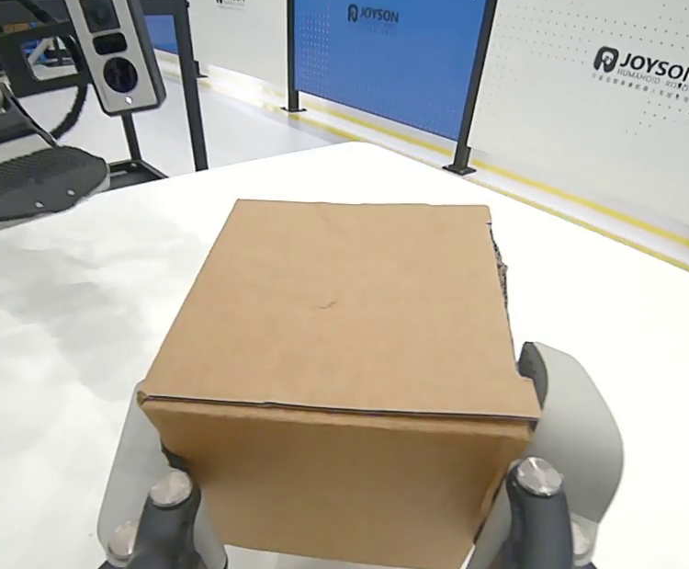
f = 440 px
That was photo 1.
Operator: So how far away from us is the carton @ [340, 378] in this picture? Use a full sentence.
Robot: From the viewpoint of this photo, the carton @ [340, 378] is 89 mm away.
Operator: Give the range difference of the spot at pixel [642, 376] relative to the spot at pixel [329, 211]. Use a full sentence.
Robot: The difference in camera distance, the spot at pixel [642, 376] minus the spot at pixel [329, 211], is 137 mm.
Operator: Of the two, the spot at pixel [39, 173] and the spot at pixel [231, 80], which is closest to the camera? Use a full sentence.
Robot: In the comparison between the spot at pixel [39, 173] and the spot at pixel [231, 80], the closer to the camera is the spot at pixel [39, 173].
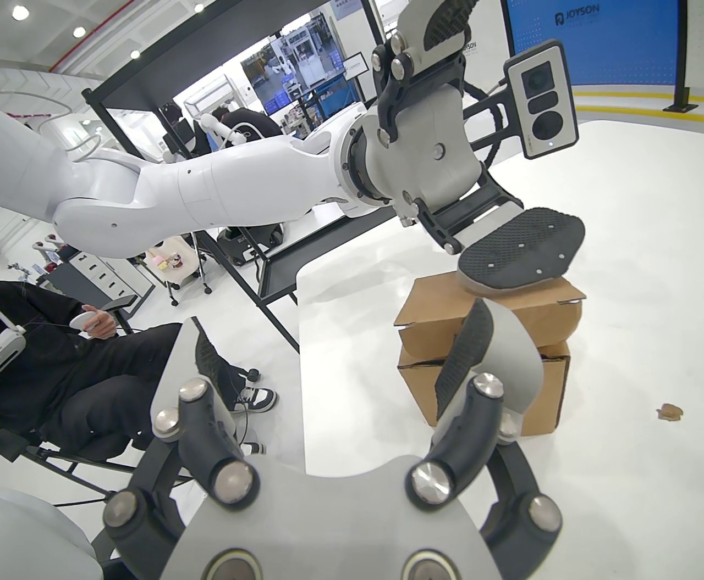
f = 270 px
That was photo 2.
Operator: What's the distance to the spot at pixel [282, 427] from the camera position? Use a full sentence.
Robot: From where the picture was taken, the spot at pixel [282, 427] is about 1012 mm away.
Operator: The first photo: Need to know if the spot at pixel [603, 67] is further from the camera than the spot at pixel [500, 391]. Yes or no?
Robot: yes
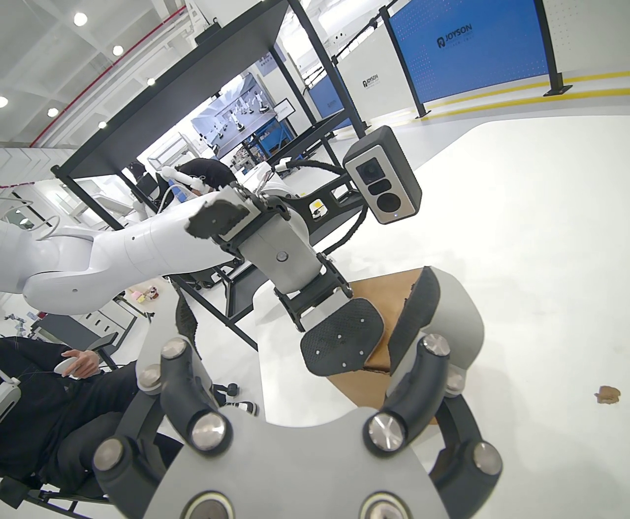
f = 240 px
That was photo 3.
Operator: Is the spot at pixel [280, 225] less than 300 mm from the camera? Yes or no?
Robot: yes
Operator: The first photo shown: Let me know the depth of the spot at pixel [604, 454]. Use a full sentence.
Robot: The camera is separated from the spot at pixel [604, 454] by 76 mm.
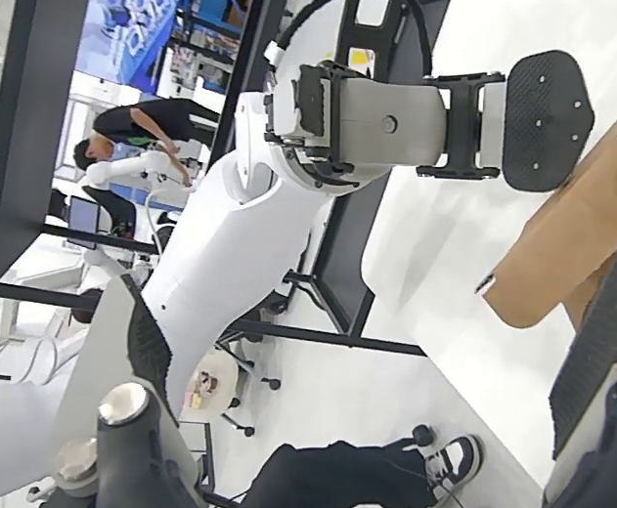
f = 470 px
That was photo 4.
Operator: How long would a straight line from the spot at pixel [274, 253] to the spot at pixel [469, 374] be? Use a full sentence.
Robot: The distance from the spot at pixel [274, 253] to the spot at pixel [469, 374] is 176 mm.
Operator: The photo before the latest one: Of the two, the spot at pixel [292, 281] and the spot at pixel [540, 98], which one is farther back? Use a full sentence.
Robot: Between the spot at pixel [292, 281] and the spot at pixel [540, 98], the one lying at greater depth is the spot at pixel [540, 98].
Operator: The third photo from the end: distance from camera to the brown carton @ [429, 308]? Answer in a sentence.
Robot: The distance between the camera and the brown carton @ [429, 308] comes out to 146 mm.
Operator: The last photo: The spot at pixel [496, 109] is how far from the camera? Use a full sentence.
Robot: Seen from the camera, the spot at pixel [496, 109] lies at a depth of 207 mm.
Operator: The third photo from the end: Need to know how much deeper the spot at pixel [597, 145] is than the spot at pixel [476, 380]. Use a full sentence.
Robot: The distance from the camera to the spot at pixel [597, 145] exceeds that to the spot at pixel [476, 380] by 285 mm.
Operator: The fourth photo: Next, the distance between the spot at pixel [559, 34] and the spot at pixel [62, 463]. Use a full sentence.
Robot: Taking depth into account, the spot at pixel [559, 34] and the spot at pixel [62, 463] are 386 mm apart.
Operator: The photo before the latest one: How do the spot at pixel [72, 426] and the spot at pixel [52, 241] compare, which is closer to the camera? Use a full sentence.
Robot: Of the spot at pixel [72, 426] and the spot at pixel [52, 241], nearest the camera position is the spot at pixel [52, 241].
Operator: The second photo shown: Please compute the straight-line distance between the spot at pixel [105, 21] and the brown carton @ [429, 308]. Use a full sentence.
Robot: The 3D distance between the spot at pixel [105, 21] and the brown carton @ [429, 308] comes to 5327 mm.
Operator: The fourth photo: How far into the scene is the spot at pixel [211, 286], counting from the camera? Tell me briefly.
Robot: The spot at pixel [211, 286] sits 386 mm from the camera.
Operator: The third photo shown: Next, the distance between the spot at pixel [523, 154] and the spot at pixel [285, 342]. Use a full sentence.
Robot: Measured in 3D, the distance from the spot at pixel [523, 154] to the spot at pixel [285, 342] is 437 mm.
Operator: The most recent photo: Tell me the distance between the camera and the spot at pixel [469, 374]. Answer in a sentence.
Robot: The distance between the camera and the spot at pixel [469, 374] comes out to 352 mm.
